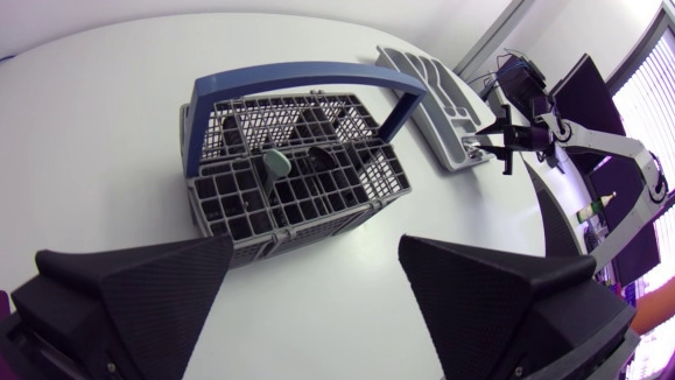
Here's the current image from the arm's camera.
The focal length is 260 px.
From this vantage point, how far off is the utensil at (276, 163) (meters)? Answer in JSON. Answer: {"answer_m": 0.204}
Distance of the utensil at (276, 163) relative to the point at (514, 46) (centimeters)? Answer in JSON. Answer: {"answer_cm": 201.7}
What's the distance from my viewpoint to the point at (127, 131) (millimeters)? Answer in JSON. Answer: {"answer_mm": 285}
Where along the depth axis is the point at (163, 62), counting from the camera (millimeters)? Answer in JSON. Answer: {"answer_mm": 363}
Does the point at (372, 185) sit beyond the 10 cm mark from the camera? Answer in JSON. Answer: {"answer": true}
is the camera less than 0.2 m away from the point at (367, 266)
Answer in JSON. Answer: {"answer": false}
